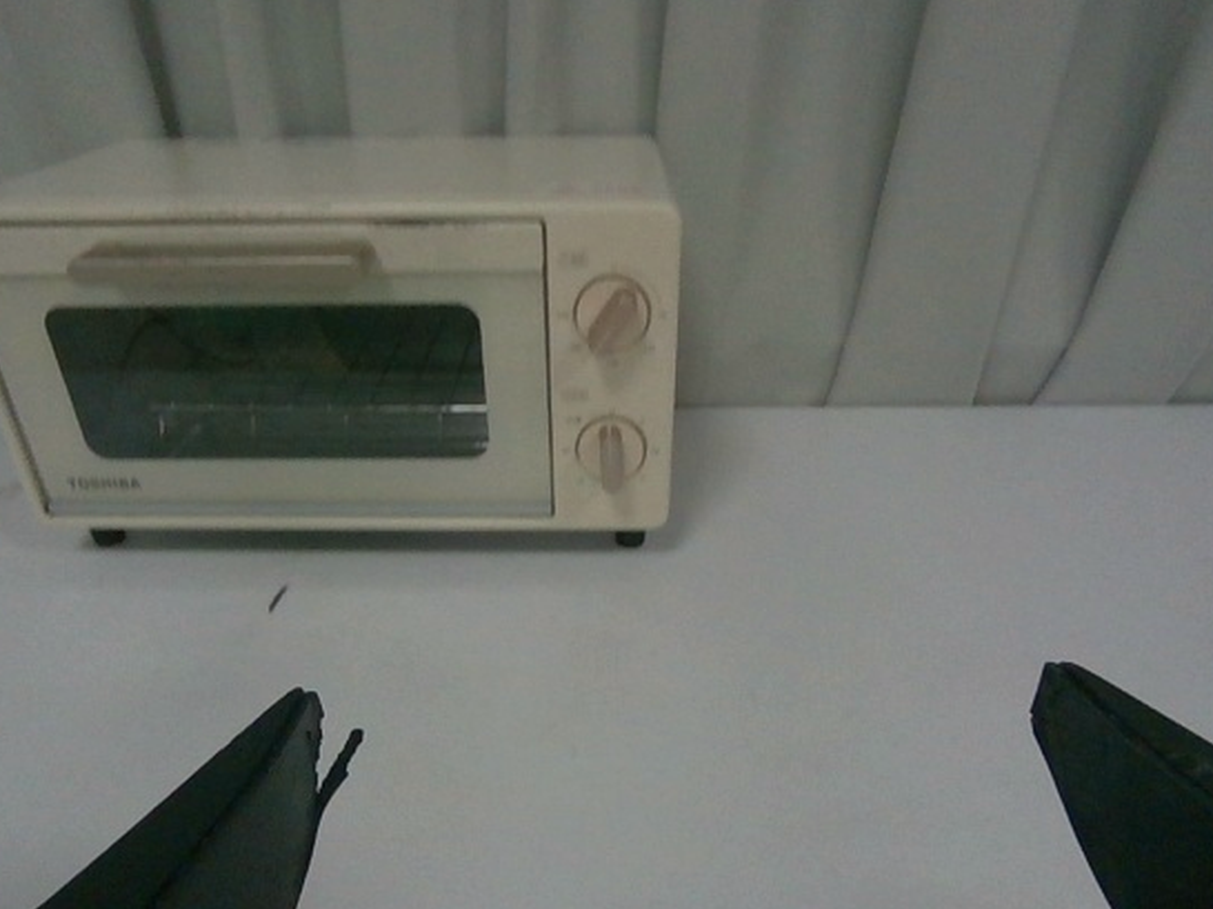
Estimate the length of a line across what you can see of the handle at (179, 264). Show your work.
Physical size ~ 14.7 cm
Opposite edges: (69, 264), (374, 264)
Size in the image = 374 - 69 = 305 px
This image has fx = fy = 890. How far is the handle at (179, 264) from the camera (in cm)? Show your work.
Distance from the camera = focal length * physical size / size in the image = 890 * 14.7 / 305 = 42.9 cm
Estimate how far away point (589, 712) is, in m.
0.414
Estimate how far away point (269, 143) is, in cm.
55.6
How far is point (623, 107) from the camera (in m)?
0.557
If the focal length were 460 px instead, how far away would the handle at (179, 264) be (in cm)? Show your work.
Distance from the camera = focal length * physical size / size in the image = 460 * 14.7 / 305 = 22.2 cm
